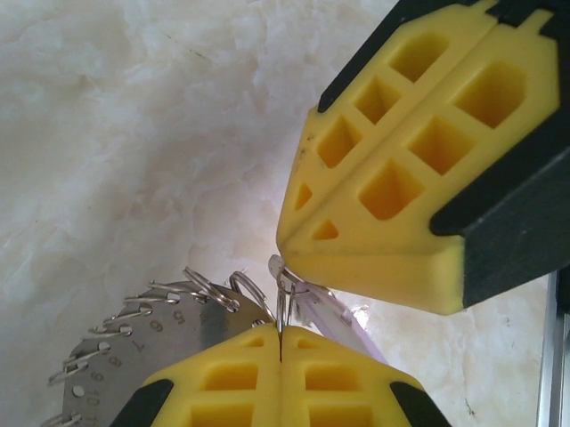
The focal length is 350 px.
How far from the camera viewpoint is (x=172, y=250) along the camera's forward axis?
0.638 feet

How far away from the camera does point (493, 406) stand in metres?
0.22

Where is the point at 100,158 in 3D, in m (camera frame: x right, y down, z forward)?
(-0.103, -0.033, 0.201)

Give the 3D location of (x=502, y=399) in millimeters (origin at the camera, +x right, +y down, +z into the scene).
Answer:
(143, 118, 222)

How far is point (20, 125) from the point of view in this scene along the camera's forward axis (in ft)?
0.64

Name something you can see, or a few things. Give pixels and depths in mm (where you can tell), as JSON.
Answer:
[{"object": "keyring", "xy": [134, 342]}, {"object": "key", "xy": [334, 318], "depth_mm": 103}]

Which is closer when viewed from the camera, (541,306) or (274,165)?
(274,165)

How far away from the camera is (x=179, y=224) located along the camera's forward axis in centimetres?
20.1

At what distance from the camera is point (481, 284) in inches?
2.78

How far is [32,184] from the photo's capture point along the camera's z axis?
0.18 meters

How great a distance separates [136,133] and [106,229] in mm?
64

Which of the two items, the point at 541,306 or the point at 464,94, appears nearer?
the point at 464,94

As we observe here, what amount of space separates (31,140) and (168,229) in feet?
0.30

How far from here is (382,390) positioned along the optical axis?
61 millimetres

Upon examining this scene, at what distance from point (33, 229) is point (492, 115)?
0.659ft

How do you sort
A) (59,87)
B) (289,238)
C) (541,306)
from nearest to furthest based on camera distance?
(289,238) → (59,87) → (541,306)

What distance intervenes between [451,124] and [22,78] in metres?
0.24

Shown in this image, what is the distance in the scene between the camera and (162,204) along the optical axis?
0.20 metres
